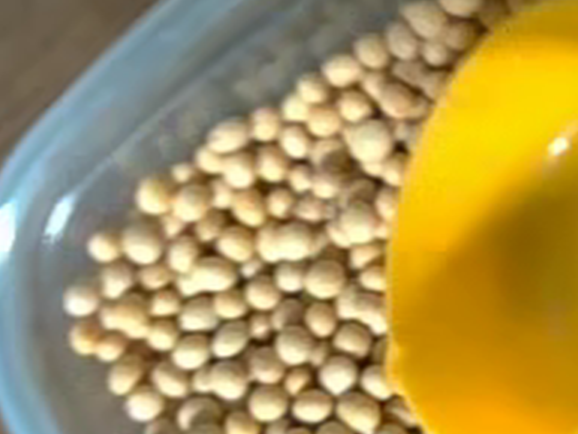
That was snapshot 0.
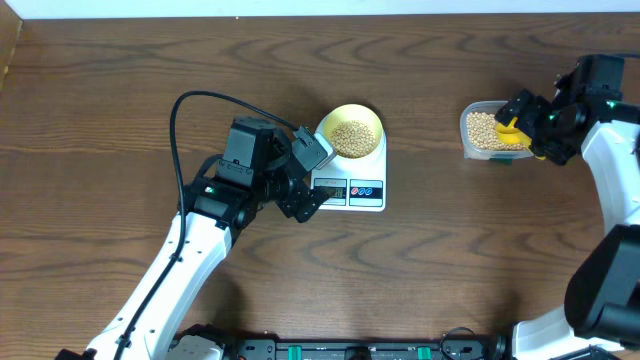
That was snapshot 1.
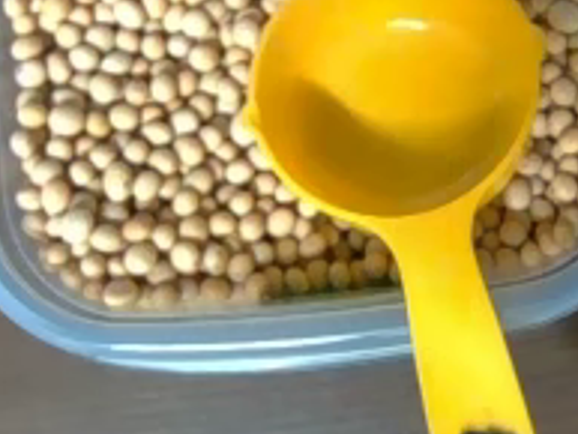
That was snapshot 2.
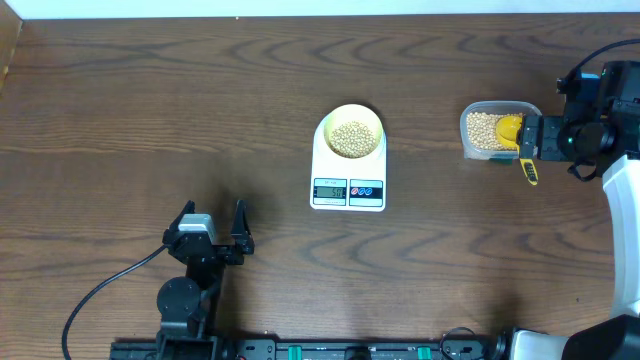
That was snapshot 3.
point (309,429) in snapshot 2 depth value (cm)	28.3
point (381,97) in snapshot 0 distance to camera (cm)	16.4
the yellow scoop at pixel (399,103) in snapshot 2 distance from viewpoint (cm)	22.5
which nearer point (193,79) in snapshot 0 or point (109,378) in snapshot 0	point (193,79) in snapshot 0
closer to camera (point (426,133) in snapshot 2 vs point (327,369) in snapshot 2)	point (426,133) in snapshot 2
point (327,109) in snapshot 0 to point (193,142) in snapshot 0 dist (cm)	2.4
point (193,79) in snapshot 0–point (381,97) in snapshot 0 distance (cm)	3.1
